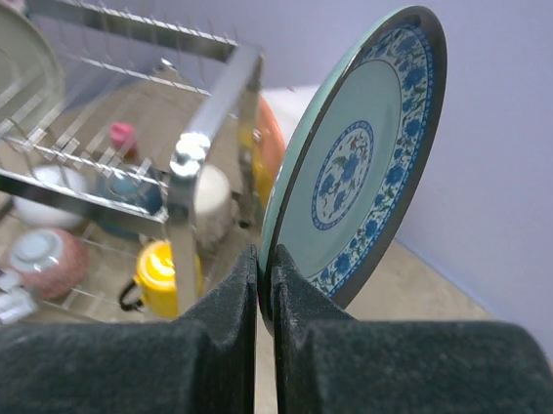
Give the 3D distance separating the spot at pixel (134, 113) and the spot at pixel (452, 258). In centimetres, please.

73.4 centimeters.

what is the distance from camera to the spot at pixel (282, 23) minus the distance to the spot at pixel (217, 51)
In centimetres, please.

23.8 centimeters.

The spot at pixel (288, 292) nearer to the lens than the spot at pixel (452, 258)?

Yes.

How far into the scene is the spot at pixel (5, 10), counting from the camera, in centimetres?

38.7 centimeters.

